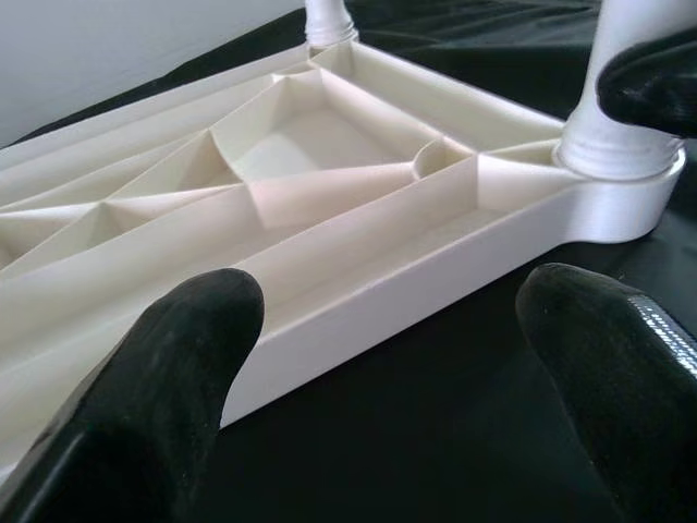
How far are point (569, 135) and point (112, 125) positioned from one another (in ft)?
1.009

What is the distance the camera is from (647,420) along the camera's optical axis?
0.062m

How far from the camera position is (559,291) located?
0.286 feet

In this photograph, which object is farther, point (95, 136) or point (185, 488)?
point (95, 136)

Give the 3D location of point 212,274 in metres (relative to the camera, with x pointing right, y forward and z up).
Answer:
(-0.029, 0.094, -0.002)

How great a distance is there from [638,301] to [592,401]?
1.8cm

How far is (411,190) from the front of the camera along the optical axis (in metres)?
0.200

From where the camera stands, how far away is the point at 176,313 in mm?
74

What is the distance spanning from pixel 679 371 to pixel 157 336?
75mm

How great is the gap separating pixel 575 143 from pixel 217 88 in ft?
0.874

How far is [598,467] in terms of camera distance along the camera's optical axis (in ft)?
0.241

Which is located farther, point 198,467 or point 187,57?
point 187,57

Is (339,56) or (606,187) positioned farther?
(339,56)

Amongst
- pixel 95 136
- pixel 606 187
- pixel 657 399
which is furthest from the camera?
pixel 95 136

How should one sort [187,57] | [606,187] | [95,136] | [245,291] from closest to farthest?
[245,291]
[606,187]
[95,136]
[187,57]

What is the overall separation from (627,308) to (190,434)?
0.072 meters

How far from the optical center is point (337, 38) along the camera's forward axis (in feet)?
1.239

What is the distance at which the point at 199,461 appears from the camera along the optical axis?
71 mm

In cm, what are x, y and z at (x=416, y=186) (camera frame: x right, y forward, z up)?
(3.0, 20.0, 3.5)

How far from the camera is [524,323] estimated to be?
0.098m

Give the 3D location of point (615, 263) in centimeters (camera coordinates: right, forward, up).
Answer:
(12.3, 20.5, 0.0)

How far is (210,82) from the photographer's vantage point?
347 millimetres

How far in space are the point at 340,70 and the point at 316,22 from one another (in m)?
0.050
